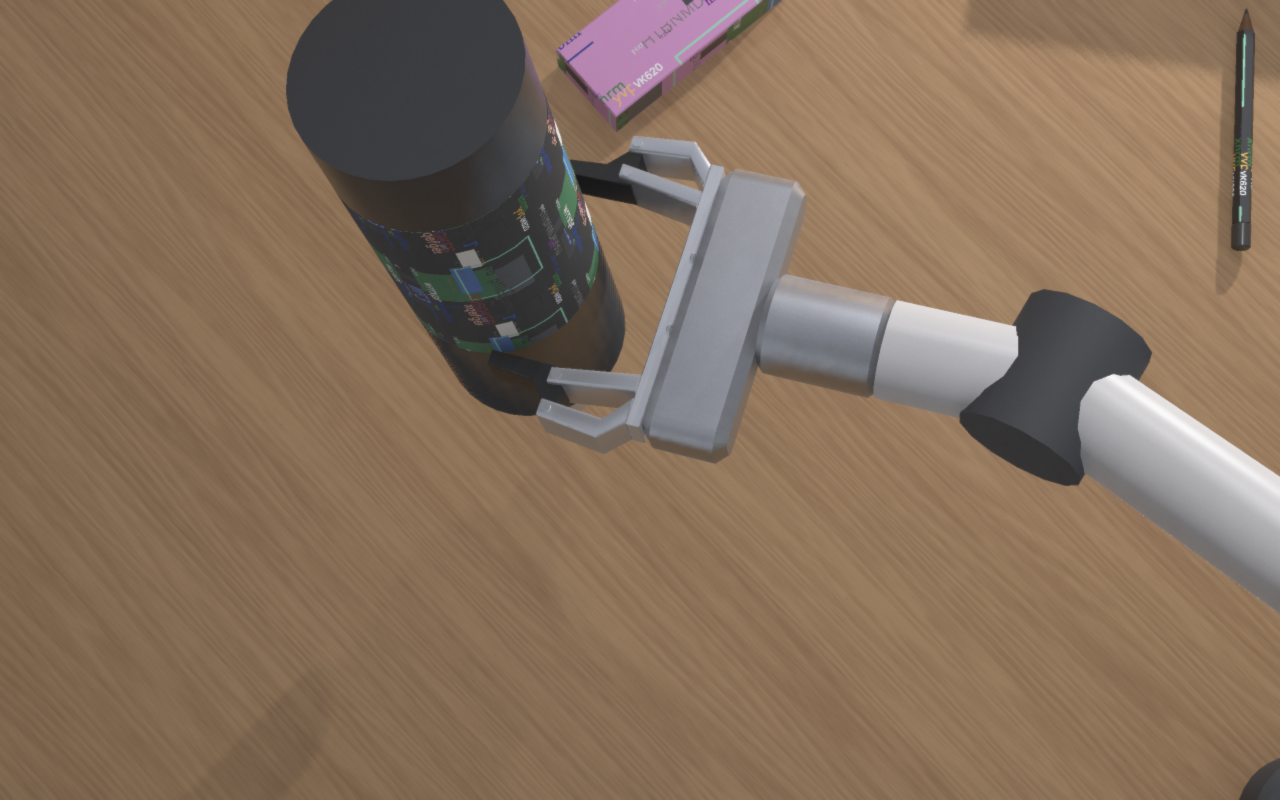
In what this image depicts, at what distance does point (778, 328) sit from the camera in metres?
0.705

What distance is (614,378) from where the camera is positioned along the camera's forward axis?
715mm

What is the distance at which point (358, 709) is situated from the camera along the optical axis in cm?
92.1

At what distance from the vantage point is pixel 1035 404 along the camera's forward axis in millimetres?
670

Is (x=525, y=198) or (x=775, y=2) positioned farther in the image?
(x=775, y=2)

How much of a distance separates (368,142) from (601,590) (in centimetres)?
38.8

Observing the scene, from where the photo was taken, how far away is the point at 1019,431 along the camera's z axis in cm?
67.1

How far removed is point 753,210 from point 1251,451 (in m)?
0.375

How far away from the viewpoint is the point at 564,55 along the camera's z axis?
38.05 inches

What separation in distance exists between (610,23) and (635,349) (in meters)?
0.185

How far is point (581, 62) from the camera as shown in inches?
38.02

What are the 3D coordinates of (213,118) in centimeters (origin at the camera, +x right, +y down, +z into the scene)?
(-24.5, -16.1, 98.7)

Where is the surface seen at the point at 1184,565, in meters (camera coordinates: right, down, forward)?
(0.296, 0.090, 0.935)

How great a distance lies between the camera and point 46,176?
98.0cm

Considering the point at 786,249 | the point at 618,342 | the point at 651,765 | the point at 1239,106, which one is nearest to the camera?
the point at 786,249

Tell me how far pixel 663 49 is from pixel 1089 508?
347 mm

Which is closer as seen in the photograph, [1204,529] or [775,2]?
[1204,529]
